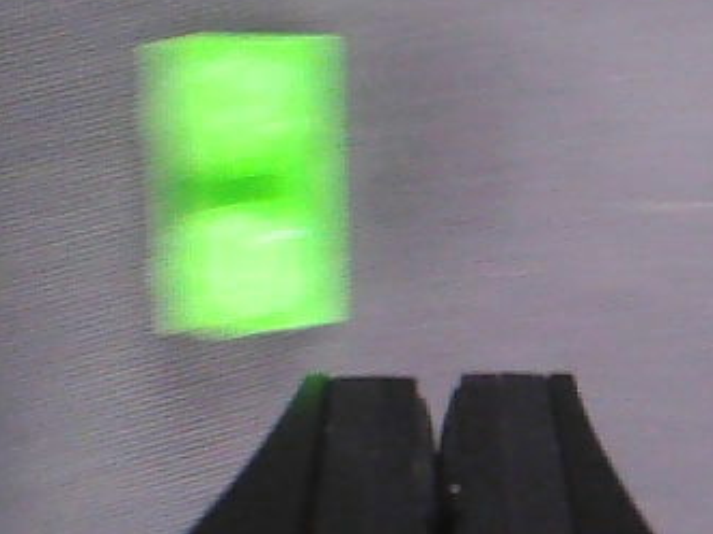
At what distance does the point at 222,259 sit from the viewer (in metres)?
0.204

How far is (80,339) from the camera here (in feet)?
0.870

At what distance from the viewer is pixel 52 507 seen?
0.270m

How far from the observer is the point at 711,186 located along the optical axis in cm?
24.6

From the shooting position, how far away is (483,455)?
3.84 inches

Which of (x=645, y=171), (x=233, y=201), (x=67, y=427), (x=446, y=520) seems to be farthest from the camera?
(x=67, y=427)

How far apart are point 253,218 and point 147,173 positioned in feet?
0.206

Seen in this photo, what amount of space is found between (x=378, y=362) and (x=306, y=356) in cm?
1.7

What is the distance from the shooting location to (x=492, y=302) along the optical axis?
0.259 m

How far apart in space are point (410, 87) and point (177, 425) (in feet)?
0.326

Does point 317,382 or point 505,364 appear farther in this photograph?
point 505,364

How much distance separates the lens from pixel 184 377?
26.5 cm

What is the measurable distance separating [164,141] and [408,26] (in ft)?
0.213

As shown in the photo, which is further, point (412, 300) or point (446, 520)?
point (412, 300)

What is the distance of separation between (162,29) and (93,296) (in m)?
0.066

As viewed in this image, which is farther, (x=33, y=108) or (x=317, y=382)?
(x=33, y=108)

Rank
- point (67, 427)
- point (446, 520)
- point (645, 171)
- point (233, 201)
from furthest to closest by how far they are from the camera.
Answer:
point (67, 427) → point (645, 171) → point (233, 201) → point (446, 520)

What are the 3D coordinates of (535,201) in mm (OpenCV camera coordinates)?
(43, -16, 254)

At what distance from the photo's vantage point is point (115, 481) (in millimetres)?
269

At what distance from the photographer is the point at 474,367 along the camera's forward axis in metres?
0.262

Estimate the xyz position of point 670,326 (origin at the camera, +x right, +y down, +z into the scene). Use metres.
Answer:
(0.075, 0.014, 0.253)

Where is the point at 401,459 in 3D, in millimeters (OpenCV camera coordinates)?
(4, 17, 100)

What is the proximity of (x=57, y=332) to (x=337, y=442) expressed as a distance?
17.8 centimetres
